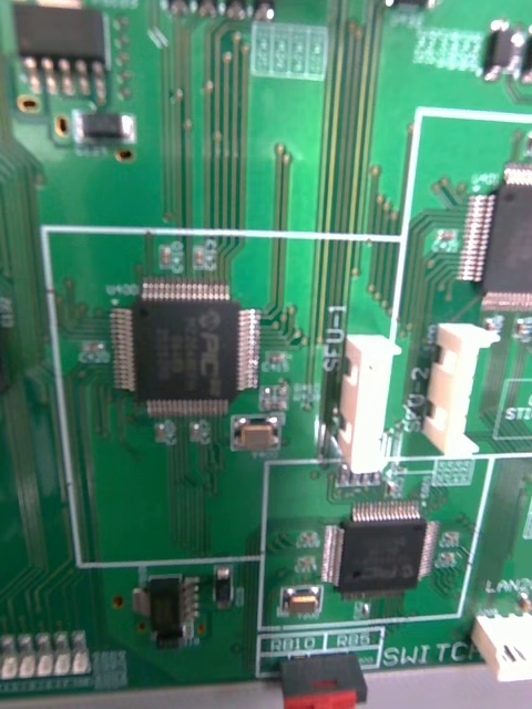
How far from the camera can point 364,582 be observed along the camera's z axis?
5.2 cm

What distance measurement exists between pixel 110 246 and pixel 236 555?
0.036 meters

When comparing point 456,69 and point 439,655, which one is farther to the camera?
point 439,655

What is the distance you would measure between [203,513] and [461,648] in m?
0.041

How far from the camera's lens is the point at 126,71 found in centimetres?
3.5

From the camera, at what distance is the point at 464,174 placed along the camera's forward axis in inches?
1.58

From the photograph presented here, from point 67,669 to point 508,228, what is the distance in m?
0.070

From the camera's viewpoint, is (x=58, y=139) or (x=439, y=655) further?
(x=439, y=655)

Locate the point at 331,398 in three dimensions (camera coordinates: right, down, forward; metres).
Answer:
(0.007, 0.004, 0.045)

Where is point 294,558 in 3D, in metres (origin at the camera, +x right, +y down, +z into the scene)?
(0.004, 0.024, 0.051)

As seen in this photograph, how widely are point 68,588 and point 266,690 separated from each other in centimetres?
3.0

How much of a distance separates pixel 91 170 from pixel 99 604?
0.153 feet

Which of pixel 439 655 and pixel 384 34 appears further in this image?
pixel 439 655

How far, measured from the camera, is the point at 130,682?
54 mm

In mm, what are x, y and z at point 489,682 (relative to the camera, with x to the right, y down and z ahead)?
(32, 46, 60)

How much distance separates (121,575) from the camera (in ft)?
0.161

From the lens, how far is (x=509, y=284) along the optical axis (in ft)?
0.140

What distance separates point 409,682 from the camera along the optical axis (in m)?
0.059

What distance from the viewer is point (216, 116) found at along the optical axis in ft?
0.120

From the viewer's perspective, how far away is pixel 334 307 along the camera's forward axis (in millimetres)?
43
